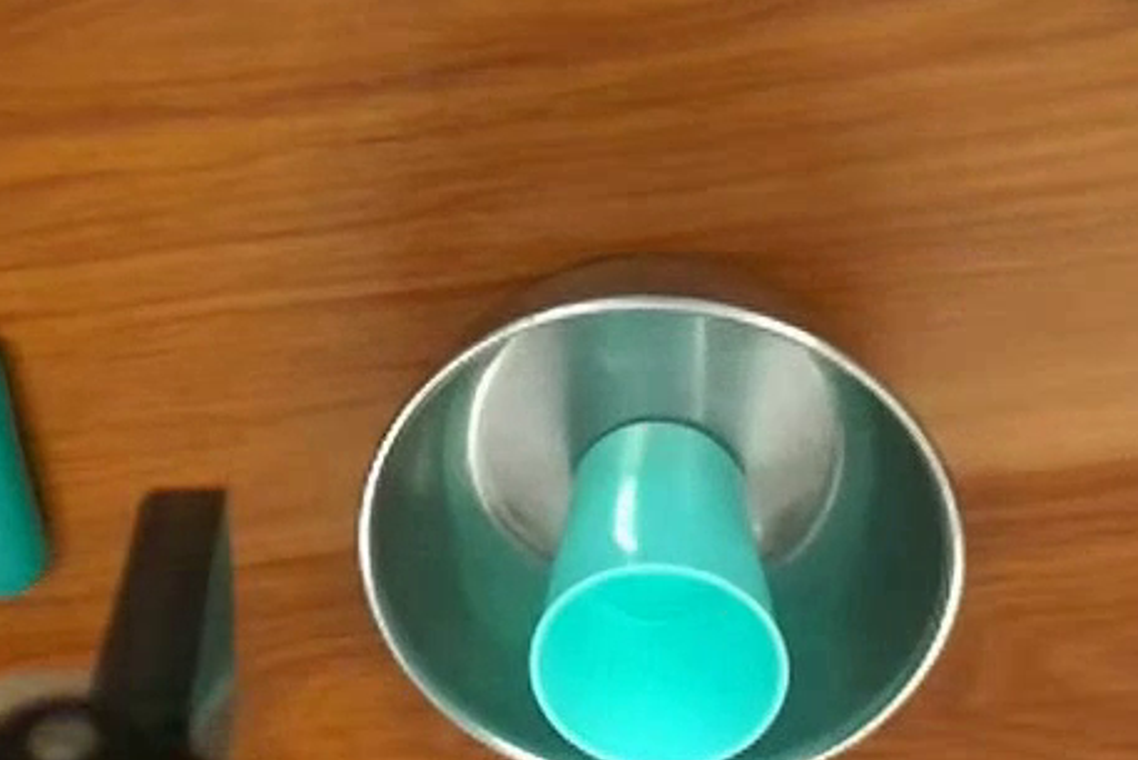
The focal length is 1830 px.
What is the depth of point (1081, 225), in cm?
38.0
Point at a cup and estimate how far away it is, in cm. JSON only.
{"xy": [661, 649], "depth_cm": 35.6}
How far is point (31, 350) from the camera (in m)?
0.424
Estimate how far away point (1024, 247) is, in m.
0.384
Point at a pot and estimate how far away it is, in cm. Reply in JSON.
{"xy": [434, 599], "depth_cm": 39.9}
